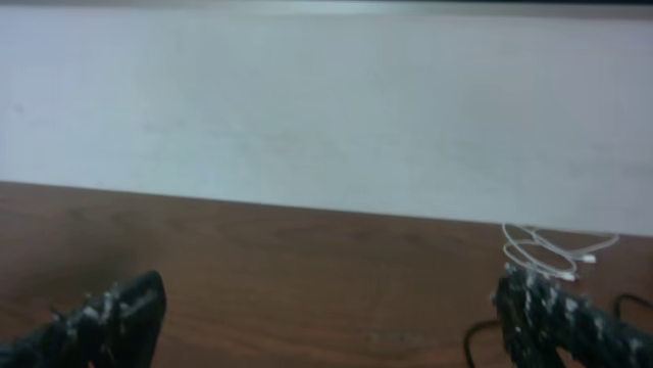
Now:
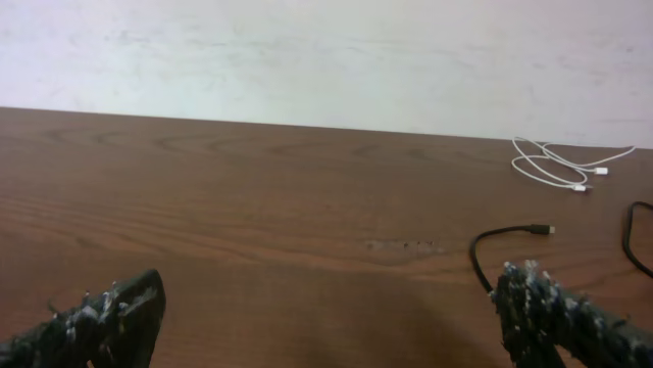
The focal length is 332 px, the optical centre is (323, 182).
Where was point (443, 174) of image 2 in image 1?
[438, 260]
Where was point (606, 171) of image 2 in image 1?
[594, 259]
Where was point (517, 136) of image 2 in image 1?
[507, 221]
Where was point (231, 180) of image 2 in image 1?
[237, 264]
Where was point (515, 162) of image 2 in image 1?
[507, 247]
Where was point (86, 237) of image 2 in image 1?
hidden
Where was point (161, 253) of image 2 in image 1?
[169, 341]
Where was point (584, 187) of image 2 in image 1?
[573, 277]
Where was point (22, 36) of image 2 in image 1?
[60, 123]
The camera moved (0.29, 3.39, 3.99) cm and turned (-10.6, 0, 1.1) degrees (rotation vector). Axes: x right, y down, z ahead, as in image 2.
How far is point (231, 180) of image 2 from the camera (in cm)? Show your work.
In image 1: (237, 264)
Lens distortion: small
With the camera's turn undone = (237, 264) rotated by (10.6, 0, -1.1) degrees = (240, 203)
Disparity in y = 203 - 180 = 23 px
Pixels from centre = 203 - 182 = 21 px
Depth = (focal length · move down - pixels from centre · move ahead) / disparity = (332 · 3.39 - 21 · 3.99) / 23 = (1125.48 - 83.79) / 23 = 1041.69 / 23 = 45.3 cm
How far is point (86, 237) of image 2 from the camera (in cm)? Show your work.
In image 1: hidden, so can't triangulate
Depth ≈ 35.3 cm
